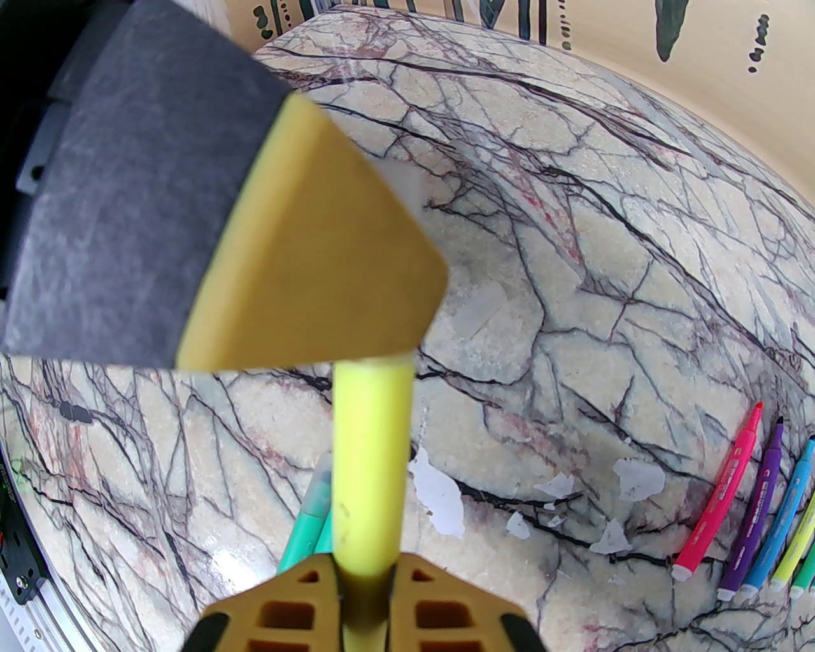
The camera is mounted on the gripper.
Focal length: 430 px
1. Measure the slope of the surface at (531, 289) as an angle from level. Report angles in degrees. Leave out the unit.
0
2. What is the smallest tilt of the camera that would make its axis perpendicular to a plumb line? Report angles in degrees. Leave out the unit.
64
